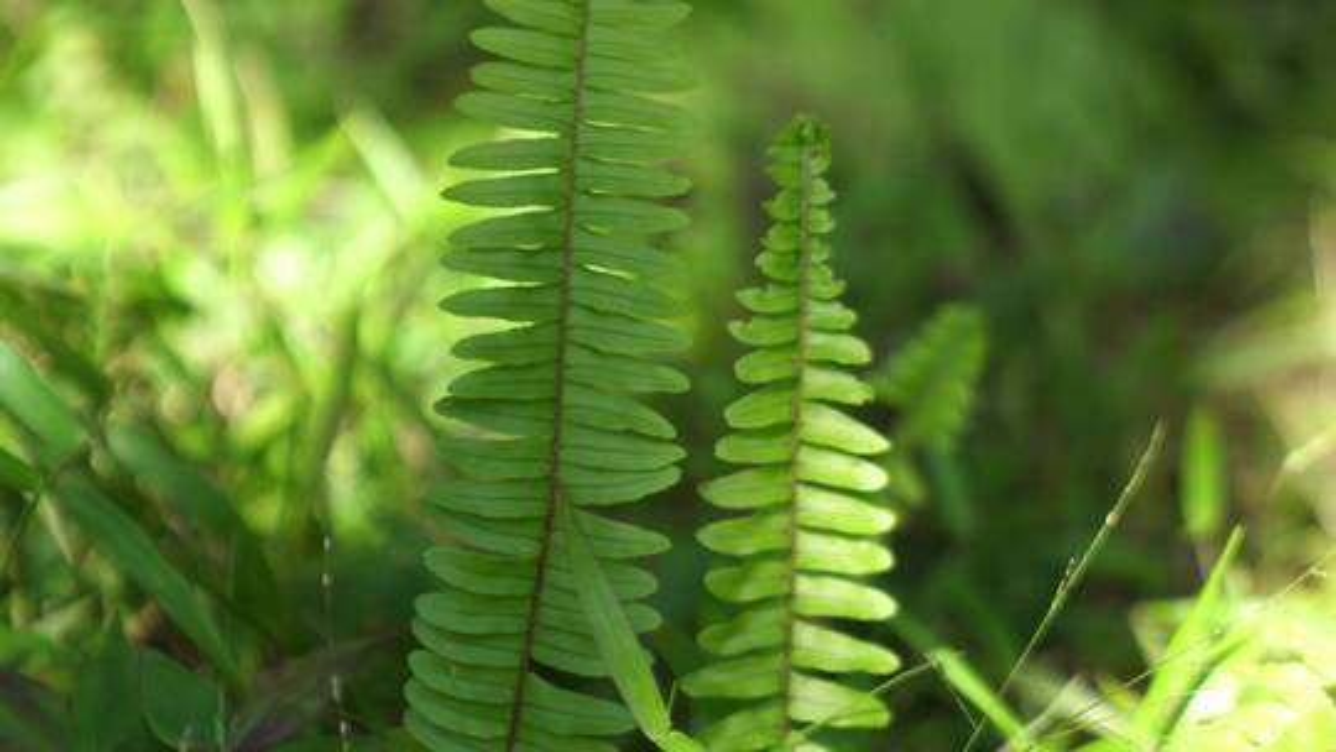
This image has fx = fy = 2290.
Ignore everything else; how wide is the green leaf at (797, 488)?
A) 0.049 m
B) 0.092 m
A) 0.049 m
